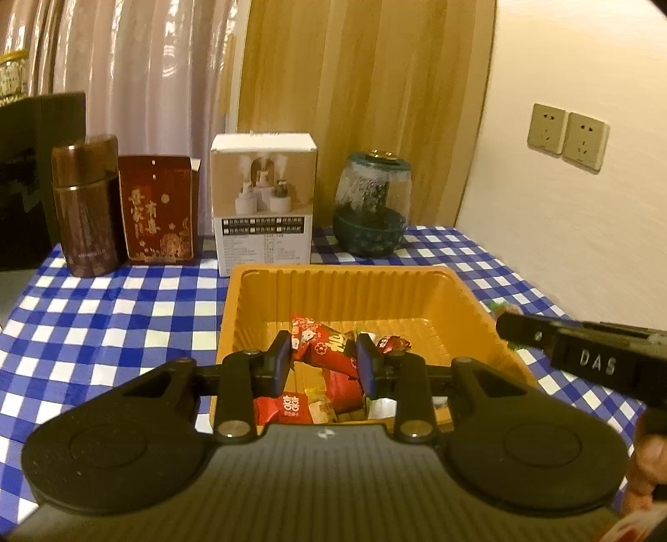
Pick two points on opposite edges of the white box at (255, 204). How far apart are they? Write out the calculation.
Actual span ≈ 13.2 cm
Opposite edges: (211, 204), (312, 204)
Apparent span = 312 − 211 = 101 px
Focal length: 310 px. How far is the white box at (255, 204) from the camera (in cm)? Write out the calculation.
Depth = focal length × actual span / apparent span = 310 × 13.2 / 101 = 40.5 cm
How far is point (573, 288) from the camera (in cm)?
41.8
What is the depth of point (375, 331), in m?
0.367
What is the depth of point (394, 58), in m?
0.467
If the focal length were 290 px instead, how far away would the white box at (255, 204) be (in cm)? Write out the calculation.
Depth = focal length × actual span / apparent span = 290 × 13.2 / 101 = 37.9 cm
